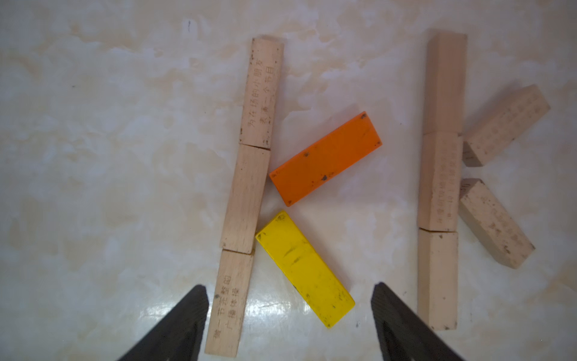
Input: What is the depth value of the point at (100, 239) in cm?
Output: About 16.1 cm.
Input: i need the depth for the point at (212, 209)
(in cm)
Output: About 16.6 cm.
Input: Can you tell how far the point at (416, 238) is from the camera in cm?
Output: About 17.8 cm.
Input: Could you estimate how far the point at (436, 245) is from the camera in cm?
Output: About 16.4 cm.
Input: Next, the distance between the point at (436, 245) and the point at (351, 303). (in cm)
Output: About 8.2 cm.
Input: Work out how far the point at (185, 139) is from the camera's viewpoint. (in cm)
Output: About 16.4 cm.
